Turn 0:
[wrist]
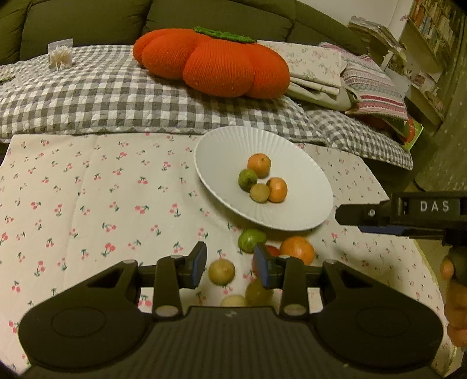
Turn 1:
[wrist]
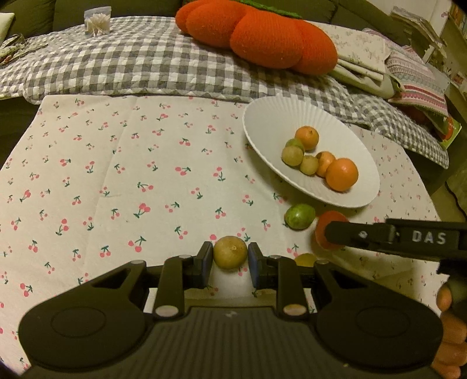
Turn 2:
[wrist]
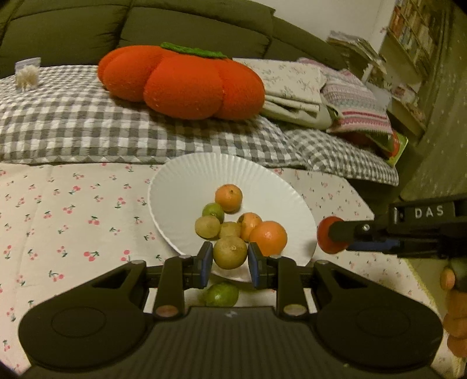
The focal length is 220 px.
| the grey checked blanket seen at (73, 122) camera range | 25.7 cm |
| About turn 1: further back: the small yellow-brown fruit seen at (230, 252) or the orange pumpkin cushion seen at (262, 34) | the orange pumpkin cushion |
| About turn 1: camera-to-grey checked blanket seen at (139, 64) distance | 28.6 cm |
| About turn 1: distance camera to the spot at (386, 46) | 44.5 cm |
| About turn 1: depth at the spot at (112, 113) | 27.2 cm |
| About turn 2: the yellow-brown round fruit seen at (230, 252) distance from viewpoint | 15.1 cm |
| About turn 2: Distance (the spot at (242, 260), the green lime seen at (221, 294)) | 5.3 cm |
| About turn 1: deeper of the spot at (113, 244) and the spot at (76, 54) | the spot at (76, 54) |
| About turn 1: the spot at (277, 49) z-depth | 29.3 cm |
